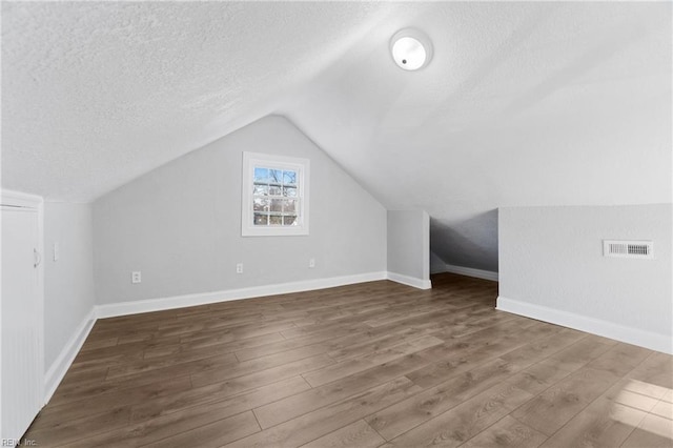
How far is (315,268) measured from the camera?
13.6 feet

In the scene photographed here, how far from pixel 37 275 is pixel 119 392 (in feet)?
2.54

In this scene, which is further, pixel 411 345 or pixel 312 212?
pixel 312 212

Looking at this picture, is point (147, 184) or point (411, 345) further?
point (147, 184)

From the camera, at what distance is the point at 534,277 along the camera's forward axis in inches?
116

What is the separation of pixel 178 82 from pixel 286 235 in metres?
2.96

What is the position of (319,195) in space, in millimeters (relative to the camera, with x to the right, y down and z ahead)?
(-248, -413, 4156)

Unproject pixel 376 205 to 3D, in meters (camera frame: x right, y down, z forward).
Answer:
(0.66, -0.30, 4.71)

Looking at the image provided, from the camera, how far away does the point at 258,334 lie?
2.49 meters

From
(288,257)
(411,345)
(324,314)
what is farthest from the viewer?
(288,257)

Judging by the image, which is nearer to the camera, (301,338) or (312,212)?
(301,338)

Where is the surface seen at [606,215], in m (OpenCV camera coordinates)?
(2.30, -0.08, 2.48)

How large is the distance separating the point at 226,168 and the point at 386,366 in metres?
2.76

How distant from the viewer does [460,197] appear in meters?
3.39

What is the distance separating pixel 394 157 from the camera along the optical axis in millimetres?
3330

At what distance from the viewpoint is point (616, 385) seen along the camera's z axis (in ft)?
5.75

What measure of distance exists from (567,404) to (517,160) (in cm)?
180

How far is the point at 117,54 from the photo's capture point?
0.66 meters

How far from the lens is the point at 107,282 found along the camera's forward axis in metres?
2.88

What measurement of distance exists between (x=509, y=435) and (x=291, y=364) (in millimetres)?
1287

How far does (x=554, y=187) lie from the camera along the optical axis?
2.57 meters

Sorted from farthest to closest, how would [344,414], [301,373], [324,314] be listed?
[324,314] → [301,373] → [344,414]

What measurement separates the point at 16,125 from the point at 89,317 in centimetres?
258
